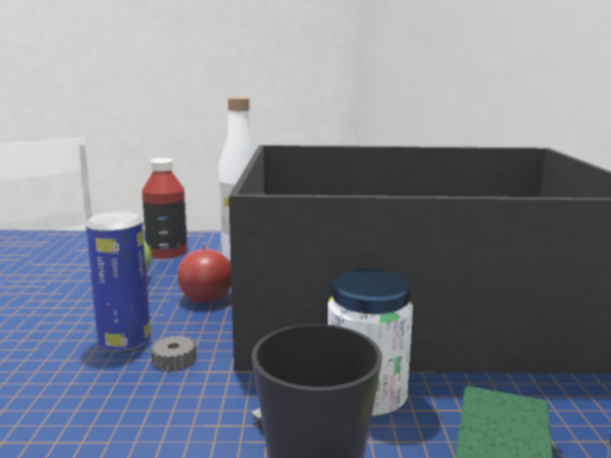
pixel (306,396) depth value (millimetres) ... 325
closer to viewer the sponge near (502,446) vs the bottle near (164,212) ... sponge
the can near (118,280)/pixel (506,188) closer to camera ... can near (118,280)
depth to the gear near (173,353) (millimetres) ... 539
